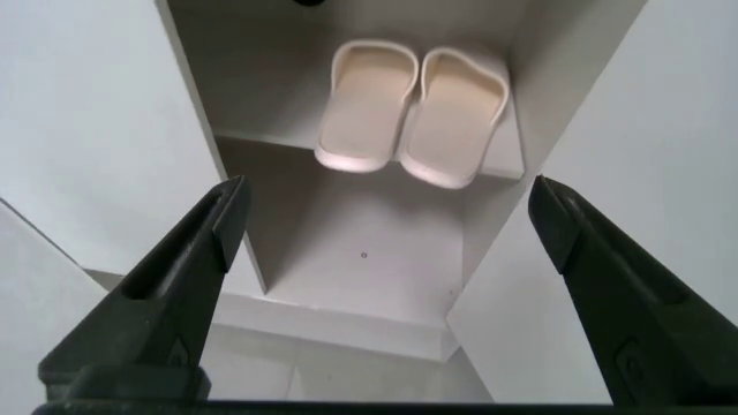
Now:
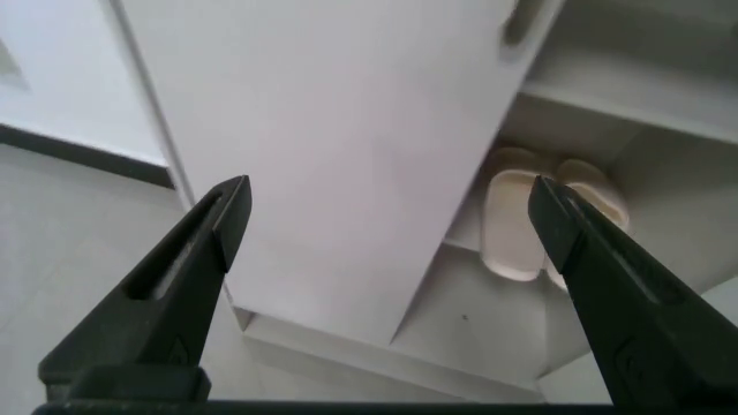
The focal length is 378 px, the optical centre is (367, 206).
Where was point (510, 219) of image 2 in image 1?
[356, 104]
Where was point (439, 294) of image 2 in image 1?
[334, 232]
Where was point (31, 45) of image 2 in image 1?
out of view
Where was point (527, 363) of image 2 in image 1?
[435, 299]
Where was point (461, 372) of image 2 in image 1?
[354, 316]
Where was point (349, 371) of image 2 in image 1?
[244, 334]
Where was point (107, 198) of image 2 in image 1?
out of view
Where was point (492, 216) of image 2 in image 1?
[335, 103]
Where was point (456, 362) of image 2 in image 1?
[347, 305]
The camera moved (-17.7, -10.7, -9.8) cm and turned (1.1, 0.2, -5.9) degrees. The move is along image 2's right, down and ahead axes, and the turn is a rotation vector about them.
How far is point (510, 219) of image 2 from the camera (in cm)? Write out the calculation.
In image 1: (356, 104)
Lens distortion: small
Without the rotation = (356, 104) rotated by (-1.1, -0.2, 5.9) degrees = (365, 111)
Parallax in x = 365 - 510 = -145 px
Pixels from centre = 365 - 367 = -2 px
Depth = (focal length * move right - pixels from centre * move ahead) / parallax = (378 * (-17.7) - (-2) * (-9.8)) / (-145) = (-6690.6 - 19.6) / (-145) = -6710.2 / (-145) = 46.3 cm
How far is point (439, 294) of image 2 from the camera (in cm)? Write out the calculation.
In image 1: (334, 232)
Lens distortion: small
Without the rotation = (334, 232) rotated by (-1.1, -0.2, 5.9) degrees = (330, 236)
Parallax in x = 330 - 439 = -109 px
Pixels from centre = 330 - 367 = -37 px
Depth = (focal length * move right - pixels from centre * move ahead) / parallax = (378 * (-17.7) - (-37) * (-9.8)) / (-109) = (-6690.6 - 362.6) / (-109) = -7053.2 / (-109) = 64.7 cm
